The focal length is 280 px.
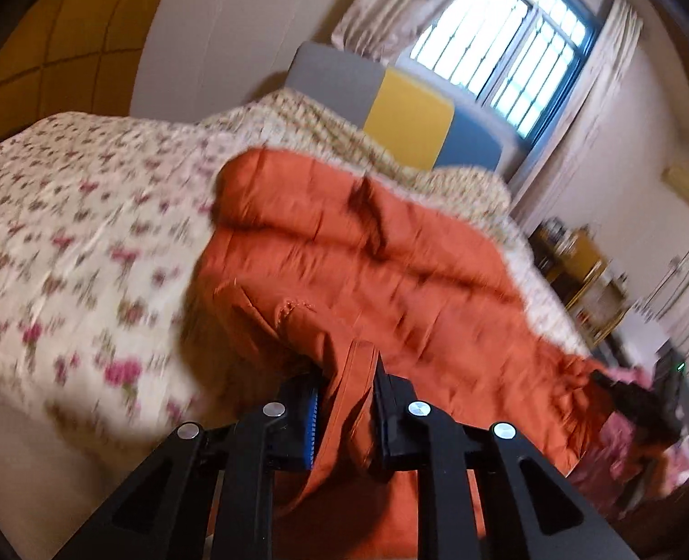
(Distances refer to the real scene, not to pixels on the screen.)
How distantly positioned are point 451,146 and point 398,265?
1.131 m

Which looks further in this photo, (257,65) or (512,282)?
(257,65)

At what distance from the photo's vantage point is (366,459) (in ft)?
0.233

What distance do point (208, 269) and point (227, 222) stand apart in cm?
8.1

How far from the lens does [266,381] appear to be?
0.582ft

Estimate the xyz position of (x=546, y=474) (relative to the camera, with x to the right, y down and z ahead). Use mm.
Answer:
(50, 47, 43)

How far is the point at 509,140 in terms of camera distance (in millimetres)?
1418

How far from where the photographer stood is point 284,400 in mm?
83

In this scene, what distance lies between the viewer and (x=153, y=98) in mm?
1074

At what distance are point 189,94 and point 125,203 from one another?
1406 mm

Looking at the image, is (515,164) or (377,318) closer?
(377,318)

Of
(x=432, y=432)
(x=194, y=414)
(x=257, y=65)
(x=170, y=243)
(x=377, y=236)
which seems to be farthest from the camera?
(x=257, y=65)

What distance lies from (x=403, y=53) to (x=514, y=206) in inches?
44.39

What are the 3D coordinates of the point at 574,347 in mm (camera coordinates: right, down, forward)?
(548, 156, 492)

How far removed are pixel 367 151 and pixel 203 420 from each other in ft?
3.641

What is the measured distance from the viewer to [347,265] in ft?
0.953

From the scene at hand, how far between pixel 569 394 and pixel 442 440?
12.98 inches

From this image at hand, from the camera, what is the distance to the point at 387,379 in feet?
0.303

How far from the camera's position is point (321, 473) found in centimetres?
7.2

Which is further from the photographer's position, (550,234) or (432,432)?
(550,234)

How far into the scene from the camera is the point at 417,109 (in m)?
1.058

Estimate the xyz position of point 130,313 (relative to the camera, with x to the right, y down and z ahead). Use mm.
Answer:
(-160, 23, 164)

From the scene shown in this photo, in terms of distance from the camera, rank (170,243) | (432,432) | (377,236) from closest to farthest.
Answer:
(432,432), (170,243), (377,236)
